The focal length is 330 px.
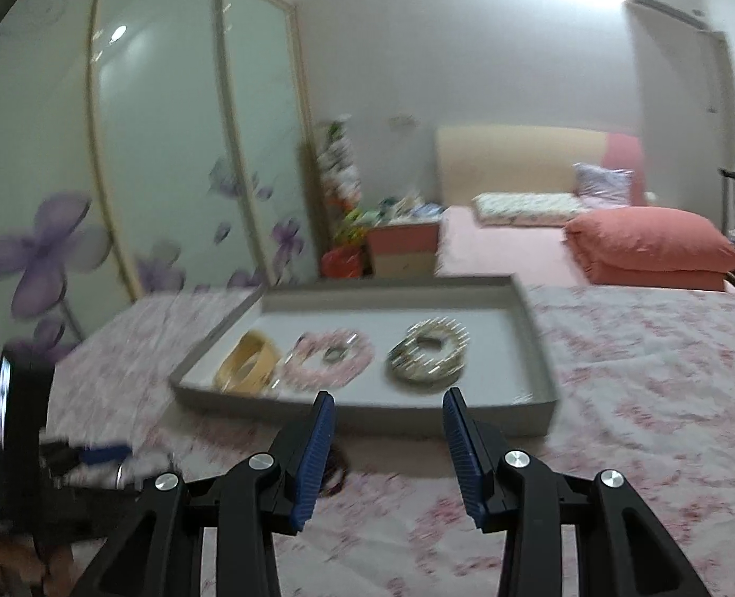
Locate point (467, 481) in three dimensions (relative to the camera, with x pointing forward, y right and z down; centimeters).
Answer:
(7.4, 2.6, 4.8)

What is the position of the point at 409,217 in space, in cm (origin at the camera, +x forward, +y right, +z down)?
(199.0, 25.8, -50.7)

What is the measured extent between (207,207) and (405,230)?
114.5 centimetres

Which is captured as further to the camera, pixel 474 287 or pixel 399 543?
pixel 474 287

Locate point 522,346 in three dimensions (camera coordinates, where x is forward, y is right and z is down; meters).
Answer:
(0.275, 0.142, 0.043)

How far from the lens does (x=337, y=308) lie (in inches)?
15.87

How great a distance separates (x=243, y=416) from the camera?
246 mm

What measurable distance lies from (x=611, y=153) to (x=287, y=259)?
7.376 ft

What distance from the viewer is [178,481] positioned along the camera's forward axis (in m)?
0.063

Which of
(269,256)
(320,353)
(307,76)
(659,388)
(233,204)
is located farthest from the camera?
(307,76)

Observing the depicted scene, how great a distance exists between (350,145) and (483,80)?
1.005m

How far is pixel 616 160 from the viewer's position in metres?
1.572

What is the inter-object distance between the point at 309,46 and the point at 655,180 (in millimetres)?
2697

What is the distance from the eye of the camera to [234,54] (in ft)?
4.190

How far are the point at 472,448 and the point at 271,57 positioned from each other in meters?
2.304

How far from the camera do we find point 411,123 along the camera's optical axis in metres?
1.971

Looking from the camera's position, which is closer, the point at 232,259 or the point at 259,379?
the point at 259,379

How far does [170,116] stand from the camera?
3.329 ft

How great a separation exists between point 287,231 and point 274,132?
63.3cm

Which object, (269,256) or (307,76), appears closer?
(269,256)

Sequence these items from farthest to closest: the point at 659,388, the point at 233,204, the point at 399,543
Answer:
the point at 233,204 → the point at 659,388 → the point at 399,543

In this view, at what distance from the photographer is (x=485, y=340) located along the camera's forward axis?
0.301m

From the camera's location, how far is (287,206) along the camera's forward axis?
194.4cm
